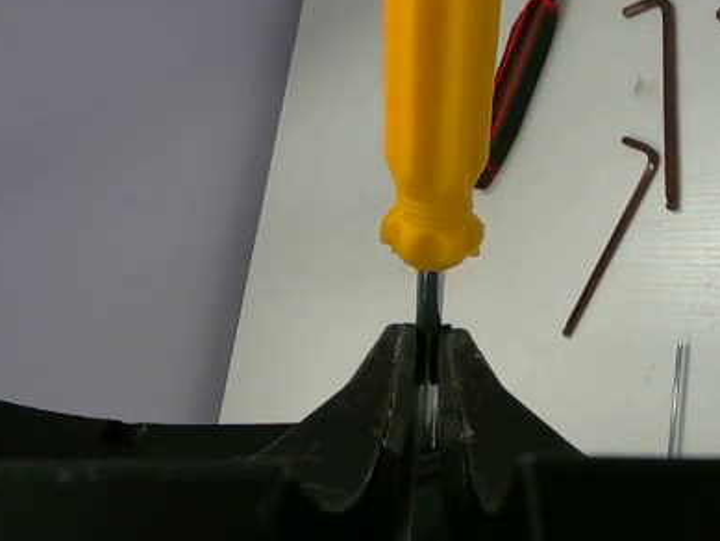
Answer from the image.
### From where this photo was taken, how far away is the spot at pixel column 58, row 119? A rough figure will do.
approx. 29 in

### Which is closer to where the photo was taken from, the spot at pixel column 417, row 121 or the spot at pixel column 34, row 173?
the spot at pixel column 417, row 121

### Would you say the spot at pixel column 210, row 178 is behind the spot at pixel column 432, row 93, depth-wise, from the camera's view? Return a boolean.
true

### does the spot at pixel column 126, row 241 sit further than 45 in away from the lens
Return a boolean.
false

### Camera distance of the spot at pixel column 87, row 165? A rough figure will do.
approx. 29 in

